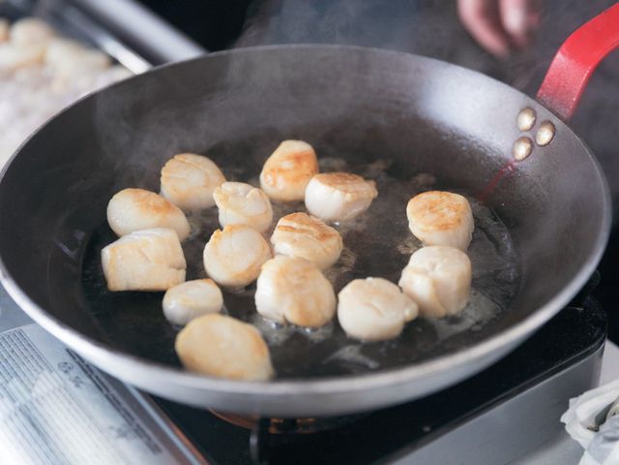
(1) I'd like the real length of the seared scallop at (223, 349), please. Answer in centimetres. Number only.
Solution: 4.6
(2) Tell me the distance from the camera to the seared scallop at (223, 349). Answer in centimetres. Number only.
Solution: 51.0
